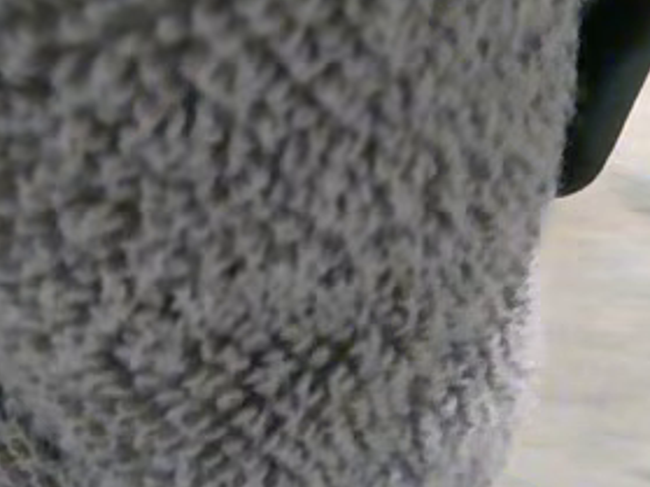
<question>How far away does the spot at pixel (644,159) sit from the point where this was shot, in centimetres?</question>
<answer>~54.3 centimetres.</answer>
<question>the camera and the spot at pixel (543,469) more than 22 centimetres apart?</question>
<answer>Yes.</answer>
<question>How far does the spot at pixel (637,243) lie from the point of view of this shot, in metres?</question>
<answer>~0.530 metres.</answer>
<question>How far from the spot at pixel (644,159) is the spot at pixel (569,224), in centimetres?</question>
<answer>~6.1 centimetres.</answer>
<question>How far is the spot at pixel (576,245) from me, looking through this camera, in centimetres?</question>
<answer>~53.1 centimetres.</answer>
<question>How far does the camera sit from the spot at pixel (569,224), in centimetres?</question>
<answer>~53.4 centimetres.</answer>
